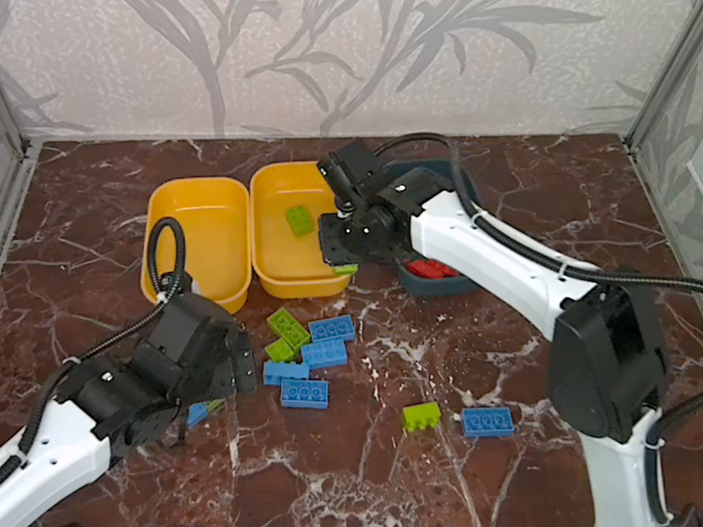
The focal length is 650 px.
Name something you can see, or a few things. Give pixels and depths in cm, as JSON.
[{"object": "green lego", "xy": [291, 335], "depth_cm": 95.3}, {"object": "blue lego", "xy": [334, 328], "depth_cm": 95.9}, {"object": "blue lego", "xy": [321, 353], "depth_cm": 93.8}, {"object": "blue lego", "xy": [293, 395], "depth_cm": 90.2}]
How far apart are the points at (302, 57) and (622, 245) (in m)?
0.628
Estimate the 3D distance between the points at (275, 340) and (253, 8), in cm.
53.3
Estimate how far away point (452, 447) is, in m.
0.866
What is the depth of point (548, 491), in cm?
83.6
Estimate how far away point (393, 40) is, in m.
1.112
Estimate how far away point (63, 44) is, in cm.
110.8
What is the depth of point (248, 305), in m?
1.006
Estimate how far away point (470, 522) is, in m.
0.811
